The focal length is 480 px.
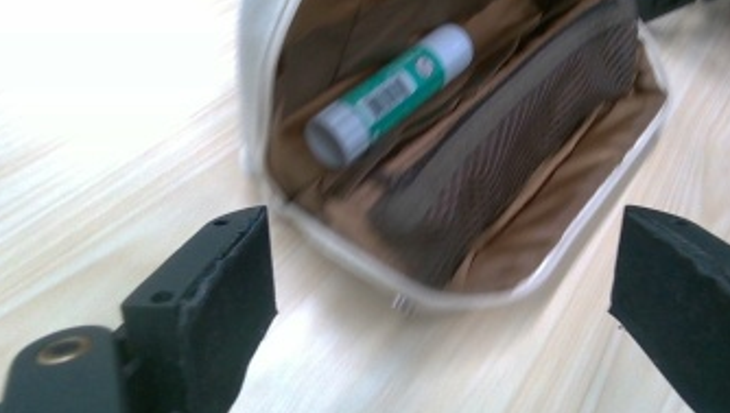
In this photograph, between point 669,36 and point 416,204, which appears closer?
point 416,204

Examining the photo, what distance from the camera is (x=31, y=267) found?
0.611 ft

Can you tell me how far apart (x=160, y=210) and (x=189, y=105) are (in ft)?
0.197

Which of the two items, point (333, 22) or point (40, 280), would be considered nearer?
point (333, 22)

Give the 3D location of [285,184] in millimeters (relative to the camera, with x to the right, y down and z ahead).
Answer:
(-27, -8, 167)

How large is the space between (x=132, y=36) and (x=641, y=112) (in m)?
0.267

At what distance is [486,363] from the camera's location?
174 millimetres

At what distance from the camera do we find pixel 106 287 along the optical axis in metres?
0.184

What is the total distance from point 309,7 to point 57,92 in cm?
15.7

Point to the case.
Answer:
(449, 105)

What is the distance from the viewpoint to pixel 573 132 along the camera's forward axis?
0.755ft

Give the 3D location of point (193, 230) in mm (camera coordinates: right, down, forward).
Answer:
(-69, 10, 198)

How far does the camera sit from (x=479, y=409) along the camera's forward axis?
0.165 meters

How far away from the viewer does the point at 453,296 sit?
0.155m

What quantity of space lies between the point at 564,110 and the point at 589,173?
0.101ft

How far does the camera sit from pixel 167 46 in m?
0.258

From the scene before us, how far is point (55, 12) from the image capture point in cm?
26.8

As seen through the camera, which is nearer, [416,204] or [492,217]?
[416,204]
